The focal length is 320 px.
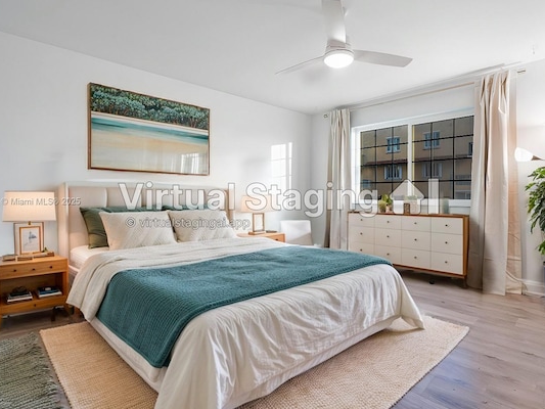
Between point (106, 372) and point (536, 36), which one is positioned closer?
point (106, 372)

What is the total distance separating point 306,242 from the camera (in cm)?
525

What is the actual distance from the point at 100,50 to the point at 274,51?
5.84 ft

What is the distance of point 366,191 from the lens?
5.27 m

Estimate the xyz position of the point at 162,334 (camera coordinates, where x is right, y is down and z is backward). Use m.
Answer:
(-0.55, 0.65, -1.61)

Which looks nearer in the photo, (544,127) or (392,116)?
(544,127)

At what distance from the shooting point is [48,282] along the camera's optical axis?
313 centimetres

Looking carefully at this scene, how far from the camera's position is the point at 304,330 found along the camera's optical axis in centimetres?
183

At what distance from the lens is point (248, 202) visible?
4.55m

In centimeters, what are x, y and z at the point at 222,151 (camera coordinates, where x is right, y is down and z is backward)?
(-72, -76, -462)

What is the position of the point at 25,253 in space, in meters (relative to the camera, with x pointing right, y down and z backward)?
(-2.25, 0.44, -2.98)

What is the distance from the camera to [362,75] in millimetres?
3884

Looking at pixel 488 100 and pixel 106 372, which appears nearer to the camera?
pixel 106 372

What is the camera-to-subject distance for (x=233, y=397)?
157 centimetres

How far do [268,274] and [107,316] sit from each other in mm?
1104

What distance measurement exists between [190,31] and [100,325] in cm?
254

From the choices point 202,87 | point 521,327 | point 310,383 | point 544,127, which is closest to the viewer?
point 310,383

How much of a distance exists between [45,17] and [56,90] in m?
0.75

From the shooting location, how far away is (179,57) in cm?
344

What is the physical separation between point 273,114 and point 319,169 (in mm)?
1305

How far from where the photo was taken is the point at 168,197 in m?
3.95

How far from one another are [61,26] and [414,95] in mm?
4178

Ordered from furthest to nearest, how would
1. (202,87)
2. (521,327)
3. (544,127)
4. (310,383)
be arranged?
(202,87), (544,127), (521,327), (310,383)
